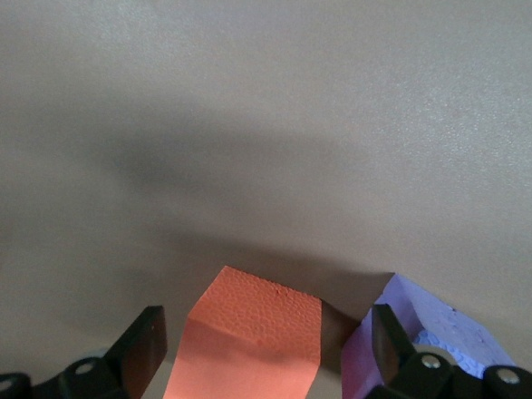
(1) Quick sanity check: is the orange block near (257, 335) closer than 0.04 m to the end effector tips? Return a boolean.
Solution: True
